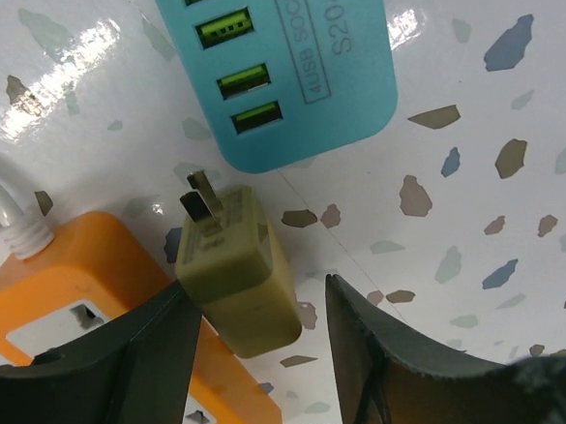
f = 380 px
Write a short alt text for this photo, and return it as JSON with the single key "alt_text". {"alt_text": "Black gripper fingers around a yellowish two-pronged plug, beside a teal and an orange power strip on a speckled surface"}
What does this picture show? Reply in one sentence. A dark gripper is positioned around a yellowish plug with two prongs, with a teal USB power strip and an orange and white strip nearby on a terrazzo-patterned surface.
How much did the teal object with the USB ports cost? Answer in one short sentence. I can't tell its price from the photo.
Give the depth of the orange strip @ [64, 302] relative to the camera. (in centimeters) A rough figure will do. Estimated at 12 centimeters.
